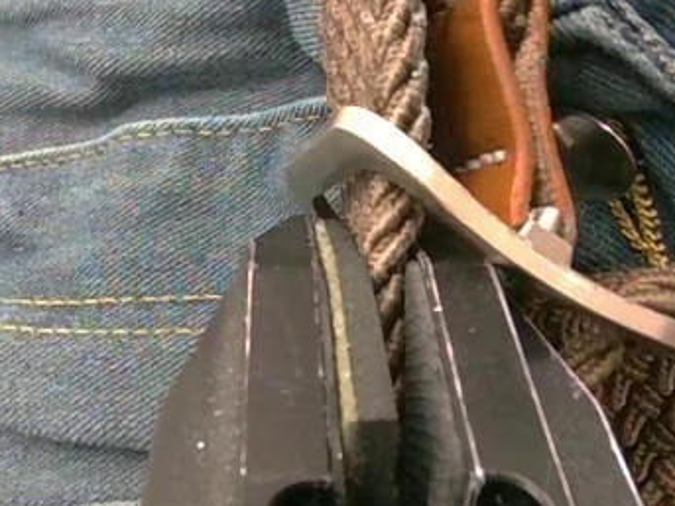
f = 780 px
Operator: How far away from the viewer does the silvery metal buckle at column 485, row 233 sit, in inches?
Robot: It's about 2.9 in away.
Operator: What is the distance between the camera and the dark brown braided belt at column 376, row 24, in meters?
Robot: It's about 0.082 m away.
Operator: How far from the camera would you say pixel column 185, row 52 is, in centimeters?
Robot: 15.5 cm.
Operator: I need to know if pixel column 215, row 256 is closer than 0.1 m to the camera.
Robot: no
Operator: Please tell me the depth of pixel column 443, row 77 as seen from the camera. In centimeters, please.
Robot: It's about 8.4 cm away.
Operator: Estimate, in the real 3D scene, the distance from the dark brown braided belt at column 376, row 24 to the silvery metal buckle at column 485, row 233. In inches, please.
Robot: Looks like 1.0 in.
